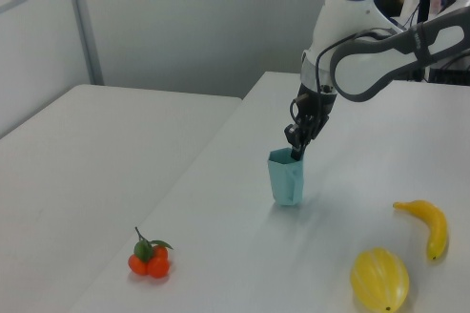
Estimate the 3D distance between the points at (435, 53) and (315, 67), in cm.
24.7
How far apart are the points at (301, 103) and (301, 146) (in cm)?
10.6
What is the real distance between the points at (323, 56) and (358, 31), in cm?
7.6
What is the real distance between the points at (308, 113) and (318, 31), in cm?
16.0
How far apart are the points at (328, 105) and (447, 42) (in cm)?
29.7
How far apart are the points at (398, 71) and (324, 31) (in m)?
0.177
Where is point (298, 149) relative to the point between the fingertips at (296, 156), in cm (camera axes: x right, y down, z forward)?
0.3, -1.2, -3.0
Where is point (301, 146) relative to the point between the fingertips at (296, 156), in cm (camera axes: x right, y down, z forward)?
0.7, -1.7, -4.2
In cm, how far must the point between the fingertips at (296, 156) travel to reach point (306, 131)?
8.6
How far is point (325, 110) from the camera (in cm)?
114.0
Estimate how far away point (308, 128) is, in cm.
118.0
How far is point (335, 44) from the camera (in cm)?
103.4
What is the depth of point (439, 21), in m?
0.870
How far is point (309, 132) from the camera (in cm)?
119.1
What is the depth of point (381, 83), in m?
0.948
